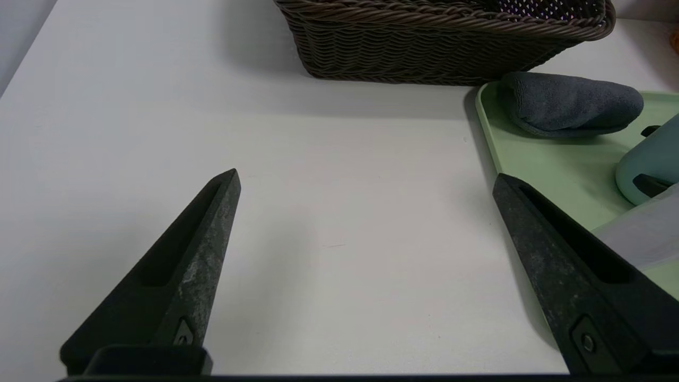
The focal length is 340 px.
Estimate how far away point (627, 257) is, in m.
0.218
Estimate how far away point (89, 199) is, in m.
0.252
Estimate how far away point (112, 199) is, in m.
0.255
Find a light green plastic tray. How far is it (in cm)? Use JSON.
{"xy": [564, 166], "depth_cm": 32.5}
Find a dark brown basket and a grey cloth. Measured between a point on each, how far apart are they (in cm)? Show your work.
Dark brown basket: pixel (420, 41), depth ≈ 29.0 cm
Grey cloth: pixel (559, 106), depth ≈ 30.8 cm
Gap in the image plane ≈ 14.0 cm
Depth gap = 30.8 - 29.0 = 1.8 cm
Total distance = √(gap in the image plane² + depth gap²) = √(14.0² + 1.8²) = 14.1 cm
